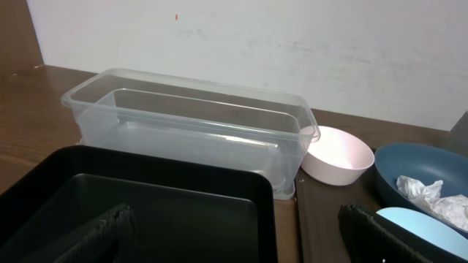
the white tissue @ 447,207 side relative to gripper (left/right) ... right
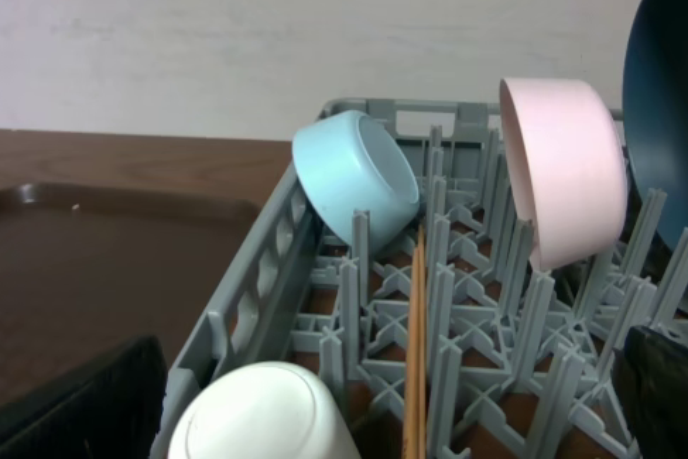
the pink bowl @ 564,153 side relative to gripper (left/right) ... right
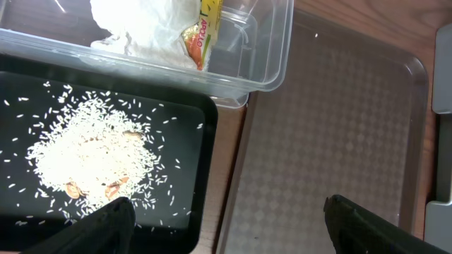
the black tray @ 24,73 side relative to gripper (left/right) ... left
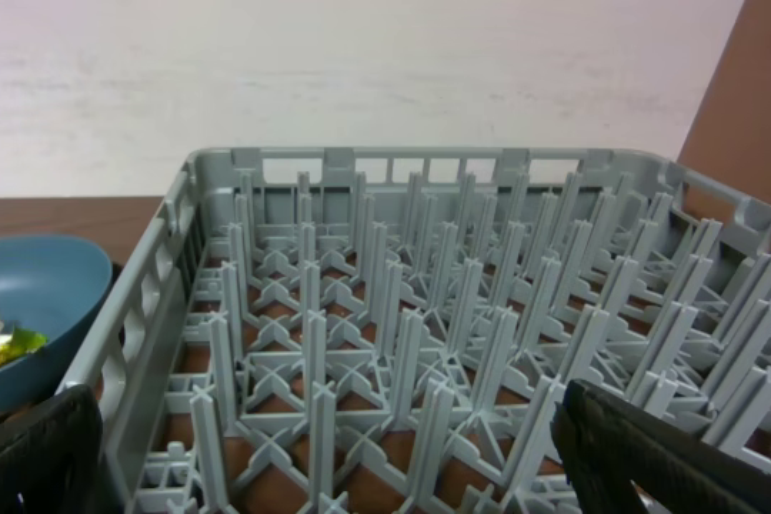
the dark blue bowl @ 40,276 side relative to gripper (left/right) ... left
